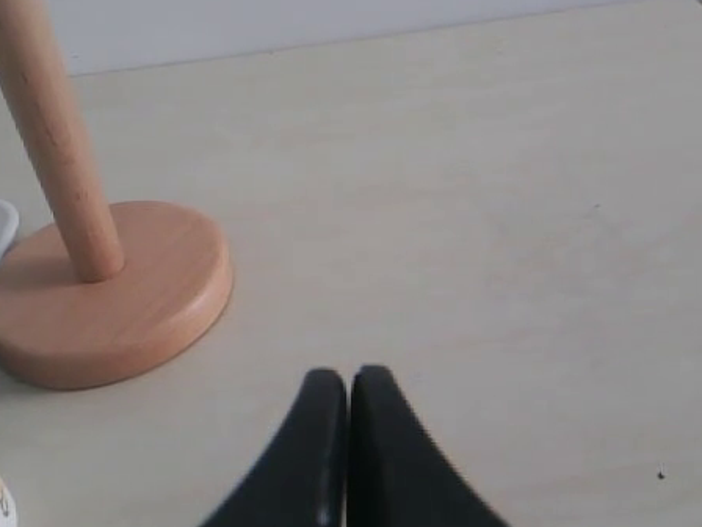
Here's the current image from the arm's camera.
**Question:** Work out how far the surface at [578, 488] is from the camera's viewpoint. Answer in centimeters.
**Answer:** 30.3 cm

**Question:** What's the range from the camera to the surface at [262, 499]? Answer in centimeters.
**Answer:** 8.1 cm

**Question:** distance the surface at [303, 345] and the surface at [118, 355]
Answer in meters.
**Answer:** 0.086 m

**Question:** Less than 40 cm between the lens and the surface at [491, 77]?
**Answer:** no

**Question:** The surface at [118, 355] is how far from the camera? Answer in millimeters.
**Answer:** 361 mm

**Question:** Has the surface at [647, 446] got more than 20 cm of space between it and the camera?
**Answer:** yes

